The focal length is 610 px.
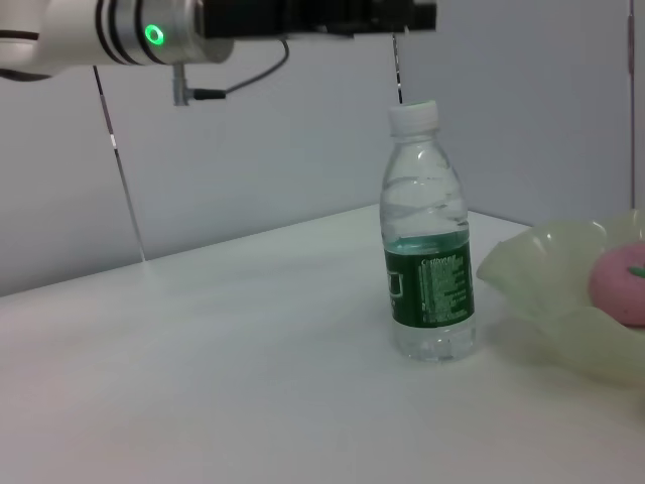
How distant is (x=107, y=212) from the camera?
77.1 cm

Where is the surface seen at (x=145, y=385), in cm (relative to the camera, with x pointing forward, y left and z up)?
(46.2, 13.8, -10.7)

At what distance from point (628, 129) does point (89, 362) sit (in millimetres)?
508

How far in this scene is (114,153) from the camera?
0.758m

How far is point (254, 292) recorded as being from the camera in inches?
24.42

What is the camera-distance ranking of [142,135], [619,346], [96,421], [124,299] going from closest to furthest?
[619,346] → [96,421] → [124,299] → [142,135]

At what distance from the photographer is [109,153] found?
756 millimetres

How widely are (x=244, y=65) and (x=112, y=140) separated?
0.628 ft

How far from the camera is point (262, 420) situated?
39.2 centimetres

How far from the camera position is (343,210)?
889 mm

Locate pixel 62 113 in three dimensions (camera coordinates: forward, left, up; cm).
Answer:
(72.7, 31.4, 15.3)

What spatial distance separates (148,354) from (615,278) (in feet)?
1.204

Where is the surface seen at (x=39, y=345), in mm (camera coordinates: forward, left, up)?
(570, 267, -94)

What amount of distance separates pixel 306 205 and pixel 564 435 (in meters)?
0.577

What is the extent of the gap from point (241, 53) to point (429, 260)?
19.41 inches

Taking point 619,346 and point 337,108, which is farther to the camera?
point 337,108

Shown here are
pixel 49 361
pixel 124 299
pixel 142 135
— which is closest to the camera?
pixel 49 361

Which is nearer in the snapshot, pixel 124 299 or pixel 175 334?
pixel 175 334

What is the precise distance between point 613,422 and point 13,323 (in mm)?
568

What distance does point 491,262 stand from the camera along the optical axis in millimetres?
446

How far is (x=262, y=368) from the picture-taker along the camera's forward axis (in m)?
0.461

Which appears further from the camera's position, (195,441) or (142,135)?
(142,135)

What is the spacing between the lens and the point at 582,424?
0.344 m
